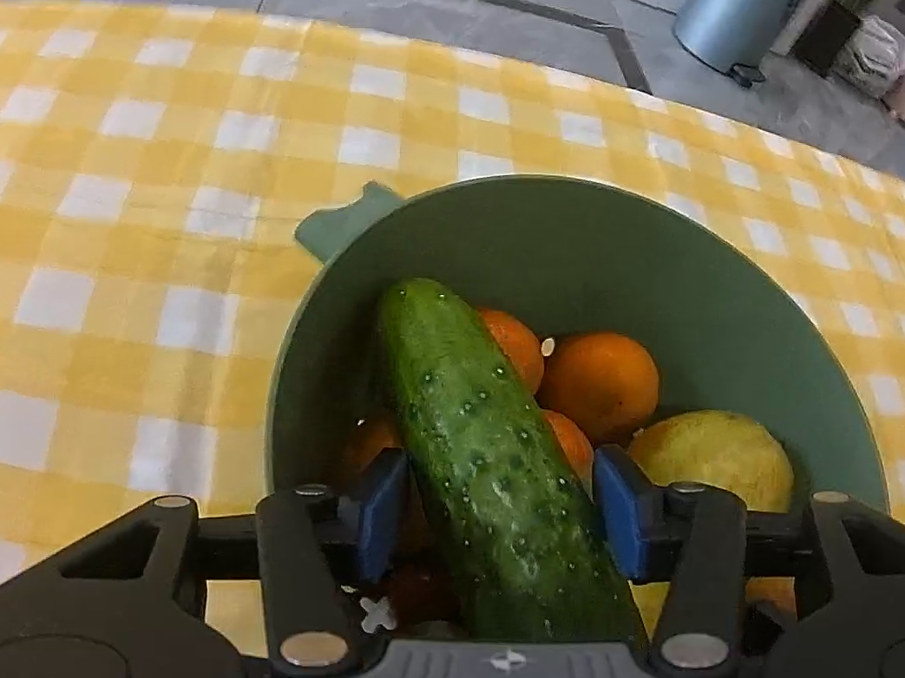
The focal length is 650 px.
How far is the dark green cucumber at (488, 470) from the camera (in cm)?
14.1
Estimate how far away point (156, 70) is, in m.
0.277
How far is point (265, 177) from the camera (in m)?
0.261
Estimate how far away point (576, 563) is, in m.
0.118
